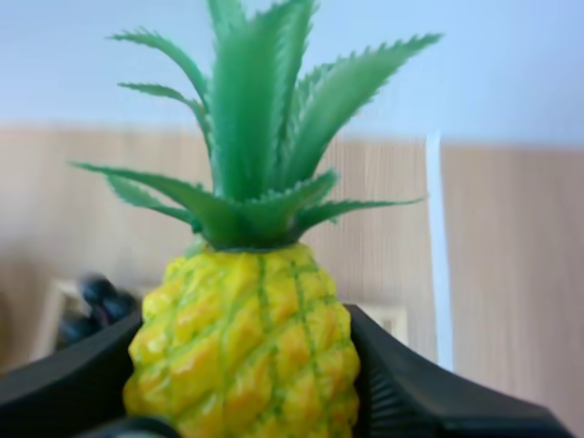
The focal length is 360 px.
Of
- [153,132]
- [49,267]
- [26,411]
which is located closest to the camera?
[26,411]

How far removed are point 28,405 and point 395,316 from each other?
227 mm

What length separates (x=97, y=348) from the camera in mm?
87

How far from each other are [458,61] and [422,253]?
0.472 ft

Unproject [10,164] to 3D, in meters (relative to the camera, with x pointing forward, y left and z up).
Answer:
(0.325, 0.264, 0.054)

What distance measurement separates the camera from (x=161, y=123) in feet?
1.062

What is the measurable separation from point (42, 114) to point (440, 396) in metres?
0.388

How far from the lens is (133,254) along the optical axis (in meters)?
0.297

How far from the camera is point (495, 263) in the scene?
28.6 centimetres

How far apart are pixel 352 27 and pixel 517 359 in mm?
263

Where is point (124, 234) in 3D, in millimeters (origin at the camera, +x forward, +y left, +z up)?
(302, 146, -11)

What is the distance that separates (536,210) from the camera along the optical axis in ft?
0.975

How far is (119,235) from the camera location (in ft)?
0.991

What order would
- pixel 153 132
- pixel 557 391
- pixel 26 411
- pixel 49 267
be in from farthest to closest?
pixel 153 132
pixel 49 267
pixel 557 391
pixel 26 411

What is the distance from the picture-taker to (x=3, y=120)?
338mm

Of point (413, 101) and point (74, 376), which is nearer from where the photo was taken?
point (74, 376)

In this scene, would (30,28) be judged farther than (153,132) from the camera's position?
No

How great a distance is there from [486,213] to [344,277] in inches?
5.26

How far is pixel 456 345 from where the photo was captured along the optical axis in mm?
269

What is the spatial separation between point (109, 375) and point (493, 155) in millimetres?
333

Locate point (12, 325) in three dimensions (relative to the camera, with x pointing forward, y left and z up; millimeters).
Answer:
(282, 227, -83)

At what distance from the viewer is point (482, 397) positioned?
6.3 centimetres
